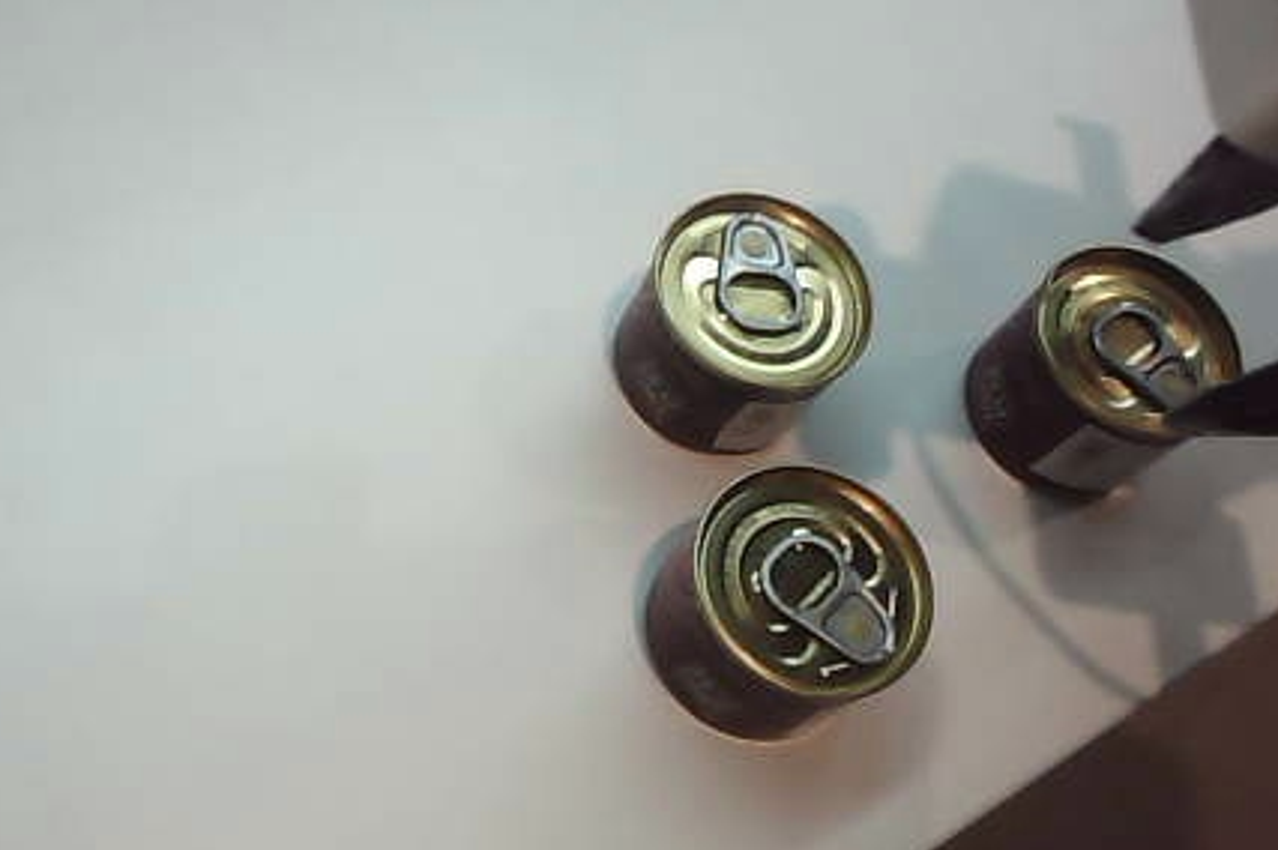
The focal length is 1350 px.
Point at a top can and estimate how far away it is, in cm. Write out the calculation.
Pixel: (761, 285)
Opposite edges: (683, 214), (841, 373)
Size in the image = sqrt((841 - 683)^2 + (373 - 214)^2) = 224 px
Actual size ≈ 5.3 cm
Distance = focal length * actual size / size in the image = 1350 * 5.3 / 224 = 31.9 cm
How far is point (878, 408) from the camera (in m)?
0.358
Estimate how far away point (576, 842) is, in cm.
29.6
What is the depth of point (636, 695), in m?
0.313
